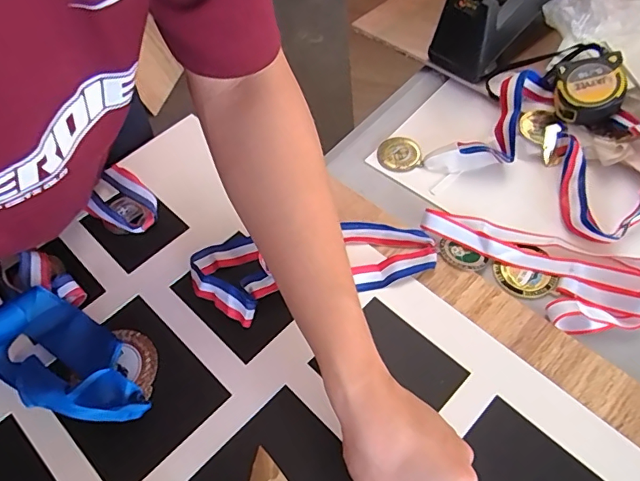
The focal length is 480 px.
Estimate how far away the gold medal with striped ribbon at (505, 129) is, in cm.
52.5
